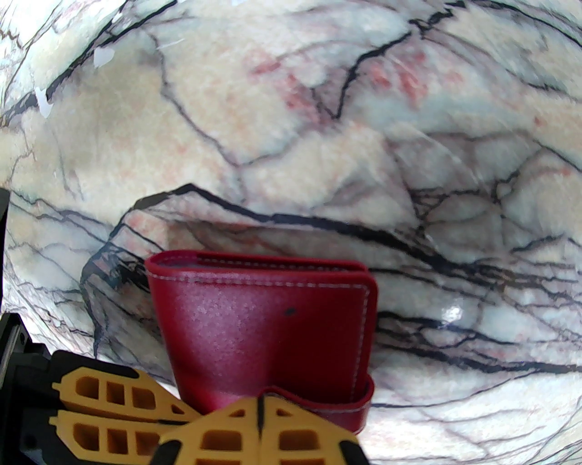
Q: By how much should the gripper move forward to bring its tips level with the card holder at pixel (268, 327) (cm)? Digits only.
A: 0.7
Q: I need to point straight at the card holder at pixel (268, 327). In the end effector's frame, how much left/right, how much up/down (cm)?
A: left 0.1; up 2.2
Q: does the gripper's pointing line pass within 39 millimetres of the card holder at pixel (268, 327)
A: yes
